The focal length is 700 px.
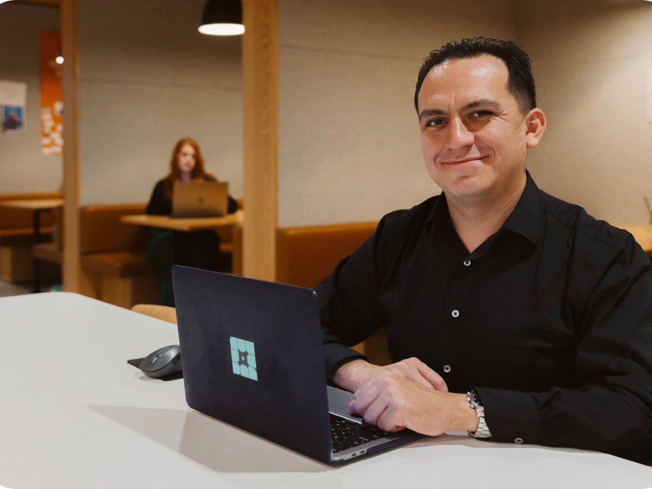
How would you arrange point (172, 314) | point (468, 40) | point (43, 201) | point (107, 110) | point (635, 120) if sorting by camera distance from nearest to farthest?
point (468, 40) → point (172, 314) → point (635, 120) → point (107, 110) → point (43, 201)

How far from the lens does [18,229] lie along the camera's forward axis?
8.32 metres

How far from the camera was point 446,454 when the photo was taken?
1.20 metres

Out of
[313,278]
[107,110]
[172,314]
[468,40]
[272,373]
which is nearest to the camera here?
[272,373]

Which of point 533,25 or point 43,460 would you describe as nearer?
point 43,460

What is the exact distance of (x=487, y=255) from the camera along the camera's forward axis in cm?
162

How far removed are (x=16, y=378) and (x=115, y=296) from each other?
4344mm

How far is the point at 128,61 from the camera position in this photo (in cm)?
639

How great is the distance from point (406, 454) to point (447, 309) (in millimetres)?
510

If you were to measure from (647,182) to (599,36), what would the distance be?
119cm

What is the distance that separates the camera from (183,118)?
696 centimetres

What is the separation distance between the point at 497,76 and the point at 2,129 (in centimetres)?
832

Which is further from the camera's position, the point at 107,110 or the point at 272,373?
the point at 107,110

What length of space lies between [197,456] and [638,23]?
5.16m

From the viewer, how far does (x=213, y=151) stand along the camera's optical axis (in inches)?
296

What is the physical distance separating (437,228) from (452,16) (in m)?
3.49

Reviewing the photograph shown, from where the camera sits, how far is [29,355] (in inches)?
73.1

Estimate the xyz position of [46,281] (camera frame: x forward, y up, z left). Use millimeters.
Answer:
(8002, -421, 3187)

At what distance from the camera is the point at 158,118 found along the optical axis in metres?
6.72

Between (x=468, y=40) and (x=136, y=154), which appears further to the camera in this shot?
(x=136, y=154)

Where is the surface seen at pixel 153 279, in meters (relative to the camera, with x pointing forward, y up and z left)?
(5.97, -0.29, 1.46)

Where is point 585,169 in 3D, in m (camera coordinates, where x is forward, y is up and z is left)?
(5.57, 0.60, -2.07)

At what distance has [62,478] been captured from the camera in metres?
1.13
